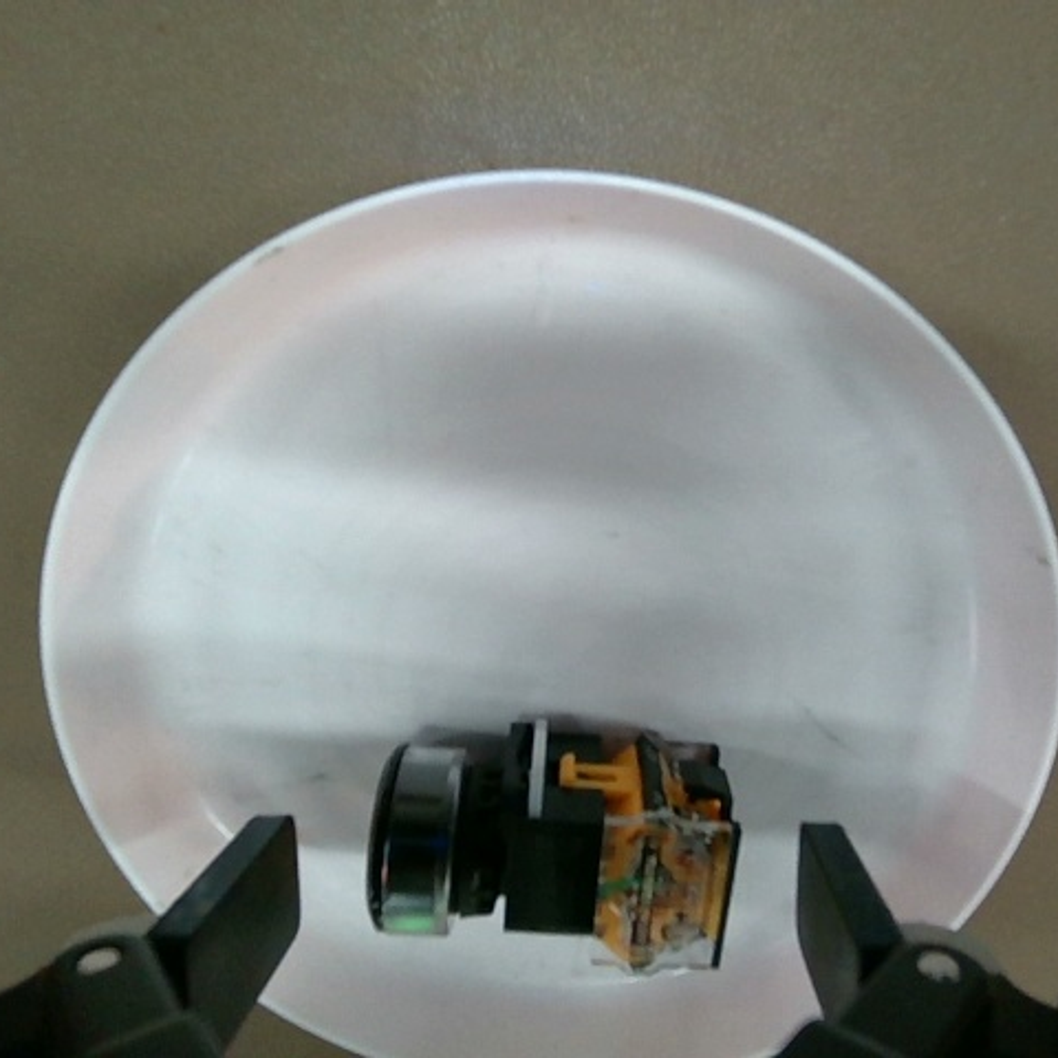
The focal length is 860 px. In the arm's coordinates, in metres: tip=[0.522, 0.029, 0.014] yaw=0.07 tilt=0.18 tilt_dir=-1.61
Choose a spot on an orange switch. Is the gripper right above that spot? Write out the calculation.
Orange switch: at (552, 851)
Going straight down, the gripper lands at: (555, 843)
Offset right in the image: about 0.000 m
Offset up in the image: about 0.006 m
Image right, in the arm's axes = (cos(yaw), sin(yaw)) = (cos(0.07), sin(0.07)) = (0.998, 0.070)
Image up, in the arm's axes = (-sin(yaw), cos(yaw)) = (-0.070, 0.998)
Move = offset right * image right + offset up * image up = 0.000 * (0.998, 0.070) + 0.006 * (-0.070, 0.998) = (0.000, 0.006) m
New position = tip + move = (0.522, 0.029) + (0.000, 0.006) = (0.522, 0.035) m
Length of the move = sqrt(0.000^2 + 0.006^2) = 0.006 m
Lined up (within 0.02 m)? 0.006 < 0.02, so yes
